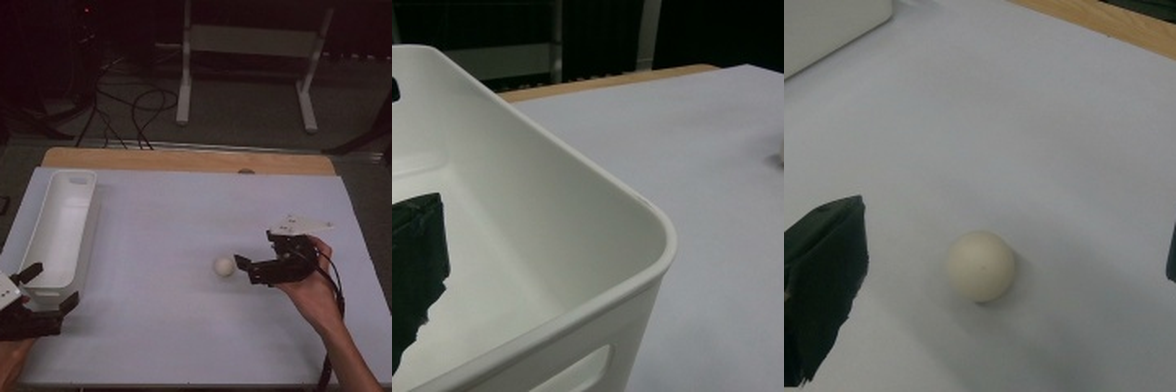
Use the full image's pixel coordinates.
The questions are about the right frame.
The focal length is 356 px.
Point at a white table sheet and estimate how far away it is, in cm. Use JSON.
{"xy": [1093, 137], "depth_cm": 28.7}
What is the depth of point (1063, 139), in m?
0.287
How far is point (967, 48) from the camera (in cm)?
36.9
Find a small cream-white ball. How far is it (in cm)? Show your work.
Position in the image: (978, 267)
Edges: (956, 243), (1005, 292)
Size in pixels = sqrt((1005 - 956)^2 + (292 - 243)^2) = 69 px
True size ≈ 3.8 cm
Distance = focal length * true size / size in pixels = 356 * 3.8 / 69 = 19.6 cm
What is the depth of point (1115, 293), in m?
0.213
